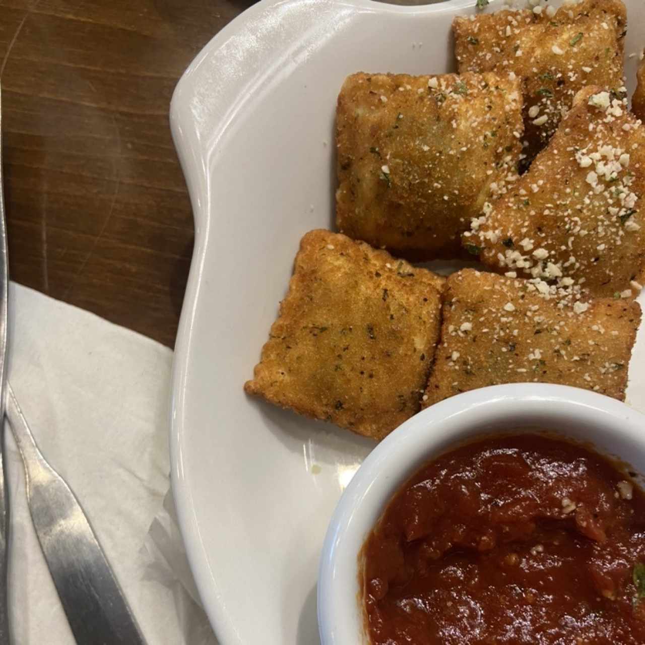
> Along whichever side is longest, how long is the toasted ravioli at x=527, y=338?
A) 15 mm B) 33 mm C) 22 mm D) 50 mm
D
